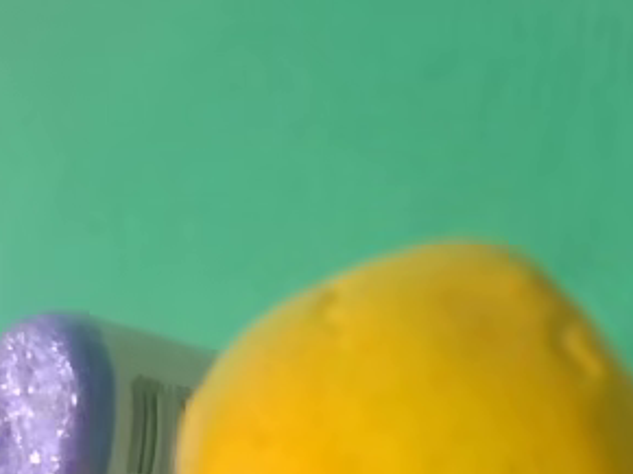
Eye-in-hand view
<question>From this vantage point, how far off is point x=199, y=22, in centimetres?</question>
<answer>Approximately 48.1cm.</answer>
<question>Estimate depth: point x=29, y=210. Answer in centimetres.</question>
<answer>54.4cm or so.</answer>
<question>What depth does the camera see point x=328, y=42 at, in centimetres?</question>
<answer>I'd say 41.5cm.</answer>
